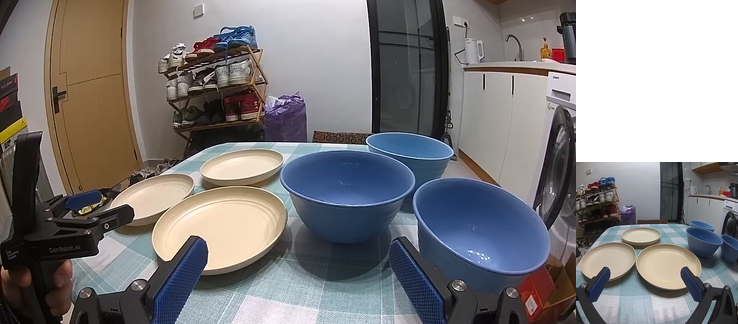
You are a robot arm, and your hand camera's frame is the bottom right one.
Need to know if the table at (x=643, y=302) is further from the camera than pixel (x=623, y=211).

Nope

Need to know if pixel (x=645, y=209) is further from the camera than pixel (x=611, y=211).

Yep

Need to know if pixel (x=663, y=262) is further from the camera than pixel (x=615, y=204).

Nope

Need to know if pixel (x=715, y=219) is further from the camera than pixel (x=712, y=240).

Yep

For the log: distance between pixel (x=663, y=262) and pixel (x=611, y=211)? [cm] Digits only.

99.3

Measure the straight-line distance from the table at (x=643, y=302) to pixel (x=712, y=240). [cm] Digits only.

36.9

